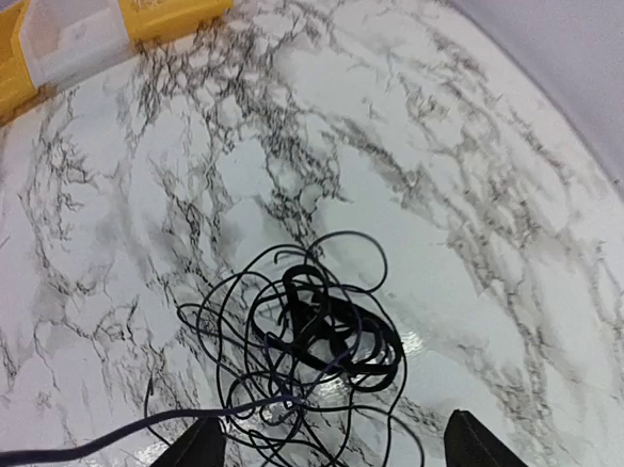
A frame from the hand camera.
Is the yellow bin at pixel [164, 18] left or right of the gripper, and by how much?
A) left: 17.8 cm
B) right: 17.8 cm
A
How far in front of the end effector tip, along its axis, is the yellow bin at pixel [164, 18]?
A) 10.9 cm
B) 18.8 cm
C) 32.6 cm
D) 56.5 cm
C
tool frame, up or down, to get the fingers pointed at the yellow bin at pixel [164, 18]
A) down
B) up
B
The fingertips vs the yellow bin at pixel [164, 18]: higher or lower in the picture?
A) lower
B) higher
A
